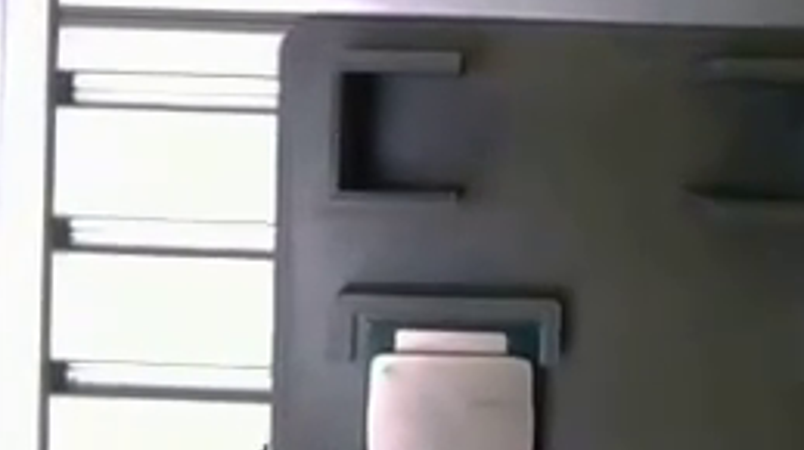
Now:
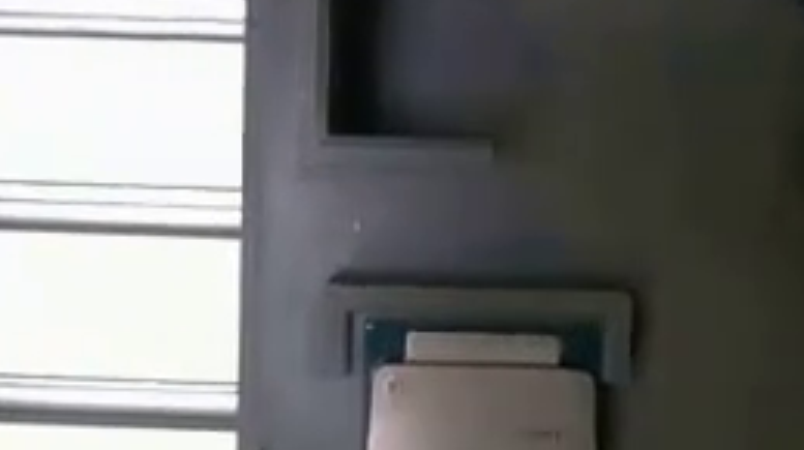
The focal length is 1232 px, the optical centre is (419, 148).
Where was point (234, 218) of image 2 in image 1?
[269, 245]
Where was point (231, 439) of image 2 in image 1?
[267, 410]
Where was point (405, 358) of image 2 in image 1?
[395, 349]
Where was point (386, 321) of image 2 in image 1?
[381, 321]
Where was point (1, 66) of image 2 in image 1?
[95, 131]
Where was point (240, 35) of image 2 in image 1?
[273, 108]
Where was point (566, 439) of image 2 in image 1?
[512, 409]
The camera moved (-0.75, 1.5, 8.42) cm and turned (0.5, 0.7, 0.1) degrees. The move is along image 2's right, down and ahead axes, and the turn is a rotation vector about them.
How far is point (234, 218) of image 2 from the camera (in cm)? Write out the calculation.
In image 1: (269, 245)
Lens distortion: small
Without the rotation = (269, 245) rotated by (-0.5, -0.7, -0.1) degrees = (254, 256)
Shift in y = 256 − 218 = 38 px
Pixels from centre = 256 − 148 = 108 px
Depth = (focal length × move down − pixels from centre × move ahead) ÷ shift = (1232 × 1.5 − 108 × 8.42) ÷ 38 = (1848 − 909.36) ÷ 38 = 938.64 ÷ 38 = 24.7 cm
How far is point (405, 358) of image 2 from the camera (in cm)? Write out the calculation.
In image 1: (395, 349)
Lens distortion: small
Without the rotation = (395, 349) rotated by (-0.5, -0.7, -0.1) degrees = (380, 360)
Shift in x = 380 − 405 = -25 px
Pixels from centre = 380 − 419 = -39 px
Depth = (focal length × move right − pixels from centre × move ahead) ÷ shift = (1232 × (-0.75) − (-39) × 8.42) ÷ (-25) = (-924 − (-328.38)) ÷ (-25) = -595.62 ÷ (-25) = 23.8 cm
